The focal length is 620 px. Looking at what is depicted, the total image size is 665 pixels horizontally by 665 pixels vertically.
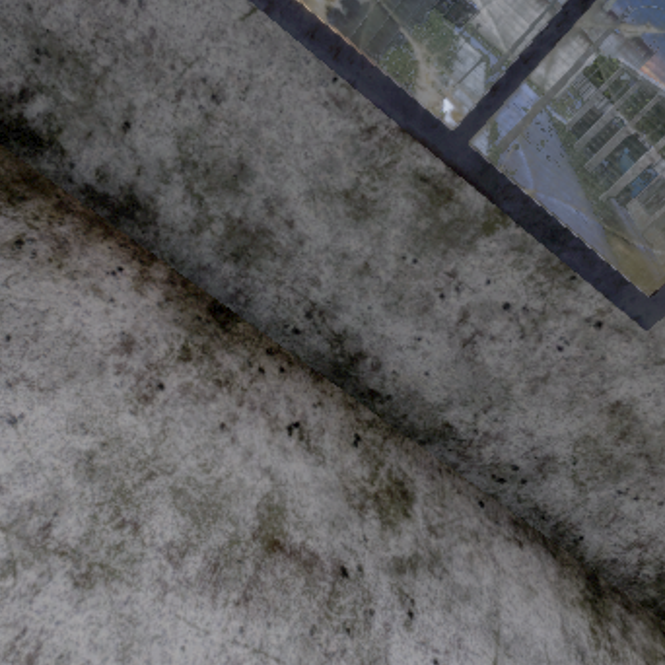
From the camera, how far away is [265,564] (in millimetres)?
1522

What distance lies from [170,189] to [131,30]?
0.44 metres

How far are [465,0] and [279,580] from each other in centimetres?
6533

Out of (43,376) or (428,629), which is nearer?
(43,376)

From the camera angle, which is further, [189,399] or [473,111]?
[189,399]

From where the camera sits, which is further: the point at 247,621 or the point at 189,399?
the point at 189,399

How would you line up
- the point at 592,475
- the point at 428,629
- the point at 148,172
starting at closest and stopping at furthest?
the point at 428,629 → the point at 148,172 → the point at 592,475

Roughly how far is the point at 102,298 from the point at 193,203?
36 cm

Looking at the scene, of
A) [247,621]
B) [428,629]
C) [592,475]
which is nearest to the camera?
[247,621]

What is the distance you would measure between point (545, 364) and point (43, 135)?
63.0 inches

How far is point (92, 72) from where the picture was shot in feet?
5.49

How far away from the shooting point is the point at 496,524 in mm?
2108

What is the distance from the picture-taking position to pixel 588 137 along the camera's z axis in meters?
48.5

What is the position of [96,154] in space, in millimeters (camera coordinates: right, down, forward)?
(-660, -517, 1804)

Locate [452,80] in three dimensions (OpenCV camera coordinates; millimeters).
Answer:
(7256, -15364, 35295)

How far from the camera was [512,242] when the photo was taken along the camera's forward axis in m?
1.67

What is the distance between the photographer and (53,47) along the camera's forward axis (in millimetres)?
1660

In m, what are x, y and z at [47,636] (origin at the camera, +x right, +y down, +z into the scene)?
(-0.46, 0.48, 1.20)

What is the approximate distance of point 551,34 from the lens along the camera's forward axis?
4.45ft

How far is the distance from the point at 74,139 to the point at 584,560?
2150mm

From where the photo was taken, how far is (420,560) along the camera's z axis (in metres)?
1.81

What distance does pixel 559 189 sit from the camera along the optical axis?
33.1 meters

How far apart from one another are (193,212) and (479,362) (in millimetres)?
962
